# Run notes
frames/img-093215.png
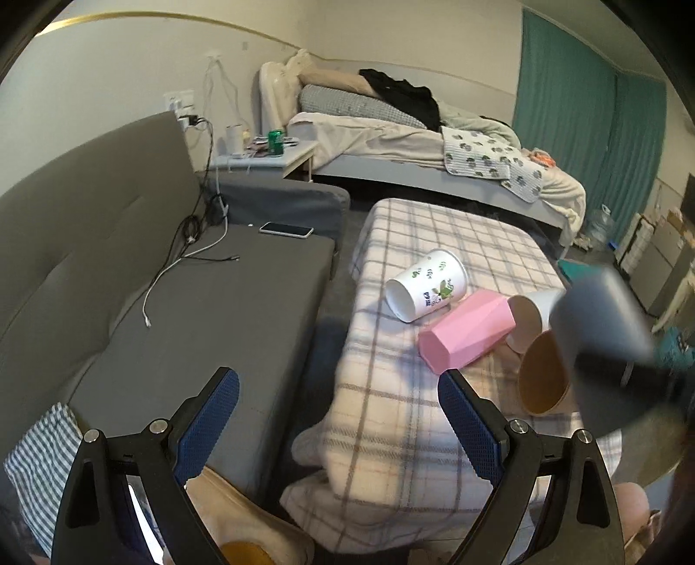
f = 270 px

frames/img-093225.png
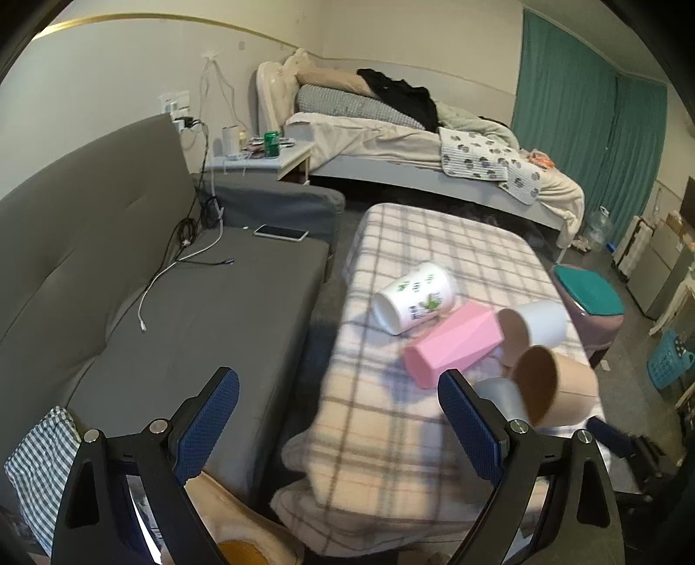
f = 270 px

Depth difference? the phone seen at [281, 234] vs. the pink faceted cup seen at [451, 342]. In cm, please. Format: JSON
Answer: {"estimate_cm": 59.0}
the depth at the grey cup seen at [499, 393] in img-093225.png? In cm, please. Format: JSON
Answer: {"estimate_cm": 18.9}
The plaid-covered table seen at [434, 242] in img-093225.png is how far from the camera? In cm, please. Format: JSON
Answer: {"estimate_cm": 47.0}
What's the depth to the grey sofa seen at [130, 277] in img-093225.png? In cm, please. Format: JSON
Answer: {"estimate_cm": 56.1}
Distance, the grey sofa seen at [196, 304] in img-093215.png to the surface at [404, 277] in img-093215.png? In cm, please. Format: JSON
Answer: {"estimate_cm": 50.8}
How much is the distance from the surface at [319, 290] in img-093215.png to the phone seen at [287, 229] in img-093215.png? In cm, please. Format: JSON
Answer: {"estimate_cm": 27.8}
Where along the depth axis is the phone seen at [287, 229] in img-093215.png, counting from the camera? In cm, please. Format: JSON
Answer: {"estimate_cm": 83.0}
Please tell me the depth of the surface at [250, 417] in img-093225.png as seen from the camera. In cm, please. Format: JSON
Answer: {"estimate_cm": 42.1}
